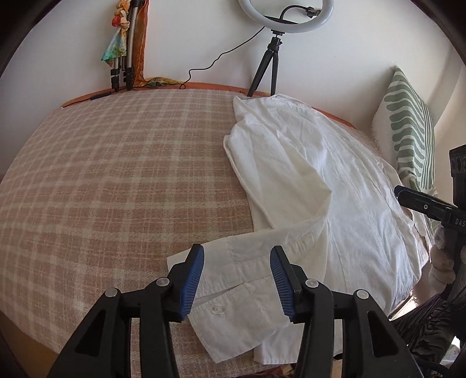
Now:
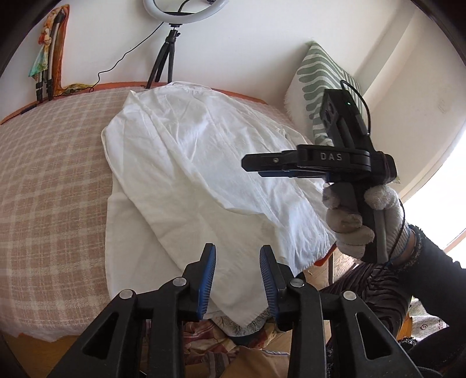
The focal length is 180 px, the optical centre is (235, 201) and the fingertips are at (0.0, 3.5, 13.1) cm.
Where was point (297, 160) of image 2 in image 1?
[442, 219]
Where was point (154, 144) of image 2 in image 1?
[291, 170]
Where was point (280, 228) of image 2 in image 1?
[391, 273]
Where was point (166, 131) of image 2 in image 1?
[299, 156]
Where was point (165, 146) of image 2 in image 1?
[302, 174]
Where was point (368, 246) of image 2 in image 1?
[448, 286]
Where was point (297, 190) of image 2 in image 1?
[397, 232]
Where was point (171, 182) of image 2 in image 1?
[314, 218]
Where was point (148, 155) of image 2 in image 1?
[288, 183]
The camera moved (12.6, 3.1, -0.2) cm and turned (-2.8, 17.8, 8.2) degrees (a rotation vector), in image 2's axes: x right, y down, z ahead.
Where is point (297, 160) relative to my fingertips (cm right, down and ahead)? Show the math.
Same point in image 1: (442, 219)
Lens distortion: too large to triangulate
Estimated depth ≈ 14.3 cm
Right of the camera ≈ 5.3 cm
Down from the camera ≈ -3.5 cm
Offset = (right, down, depth) - fingertips = (5.3, -3.5, 14.3) - (0.0, 3.5, 13.1) = (5.3, -7.0, 1.2) cm
Would the fingertips close on that exact spot? no
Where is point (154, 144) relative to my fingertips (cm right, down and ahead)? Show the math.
Same point in image 1: (291, 170)
Lens distortion: too large to triangulate
Estimated depth ≈ 26.0 cm
Right of the camera ≈ -13.1 cm
Down from the camera ≈ -9.2 cm
Offset = (right, down, depth) - fingertips = (-13.1, -9.2, 26.0) - (0.0, 3.5, 13.1) = (-13.1, -12.7, 12.9) cm
Would the fingertips close on that exact spot? no
